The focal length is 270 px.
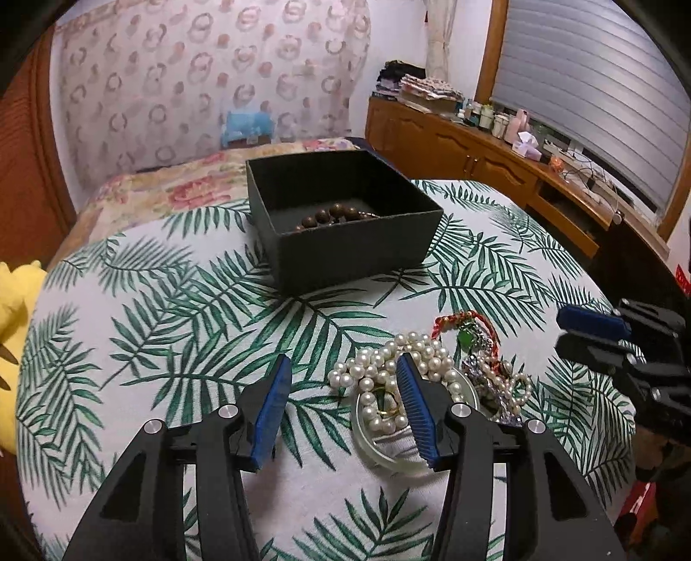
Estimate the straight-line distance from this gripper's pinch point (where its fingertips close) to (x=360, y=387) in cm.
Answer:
1.8

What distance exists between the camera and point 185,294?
17.6cm

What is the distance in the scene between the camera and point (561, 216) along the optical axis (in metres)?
0.84

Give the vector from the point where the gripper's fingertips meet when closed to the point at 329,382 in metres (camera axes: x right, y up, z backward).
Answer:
(-0.009, -0.017, -0.019)

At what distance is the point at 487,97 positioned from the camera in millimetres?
1276

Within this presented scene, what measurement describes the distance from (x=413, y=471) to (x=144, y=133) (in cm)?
214.7

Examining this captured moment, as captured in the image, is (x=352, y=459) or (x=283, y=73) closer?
(x=352, y=459)

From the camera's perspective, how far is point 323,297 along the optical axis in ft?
0.63

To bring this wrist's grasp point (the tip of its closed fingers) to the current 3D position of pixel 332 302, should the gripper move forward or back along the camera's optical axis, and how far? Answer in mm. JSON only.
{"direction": "forward", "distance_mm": 58}

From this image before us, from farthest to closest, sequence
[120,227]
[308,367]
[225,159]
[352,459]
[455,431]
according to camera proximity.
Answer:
[225,159] → [120,227] → [308,367] → [352,459] → [455,431]

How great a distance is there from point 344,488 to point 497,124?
181.5cm

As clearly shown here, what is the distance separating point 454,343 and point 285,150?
49.93 inches

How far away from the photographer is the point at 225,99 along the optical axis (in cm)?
133.7

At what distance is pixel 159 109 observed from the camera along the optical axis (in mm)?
1126

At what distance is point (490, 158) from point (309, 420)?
1.44 m

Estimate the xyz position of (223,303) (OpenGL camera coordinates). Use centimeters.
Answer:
(-8.7, -0.7, -17.6)

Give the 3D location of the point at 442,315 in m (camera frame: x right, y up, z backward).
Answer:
(0.074, -0.016, -0.193)

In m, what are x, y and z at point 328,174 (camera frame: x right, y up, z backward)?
(-0.018, 0.122, -0.253)

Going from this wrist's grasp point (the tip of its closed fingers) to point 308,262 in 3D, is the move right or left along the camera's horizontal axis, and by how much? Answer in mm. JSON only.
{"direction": "left", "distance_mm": 23}

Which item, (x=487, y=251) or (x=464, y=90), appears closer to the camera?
(x=487, y=251)

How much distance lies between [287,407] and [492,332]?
0.16m

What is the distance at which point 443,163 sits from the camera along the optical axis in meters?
1.38

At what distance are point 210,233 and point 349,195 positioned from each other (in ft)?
0.49

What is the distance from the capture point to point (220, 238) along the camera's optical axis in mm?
222

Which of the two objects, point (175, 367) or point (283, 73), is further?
point (283, 73)

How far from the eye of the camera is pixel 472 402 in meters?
0.13

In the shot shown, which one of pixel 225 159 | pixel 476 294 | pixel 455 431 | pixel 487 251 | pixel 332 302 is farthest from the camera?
pixel 225 159
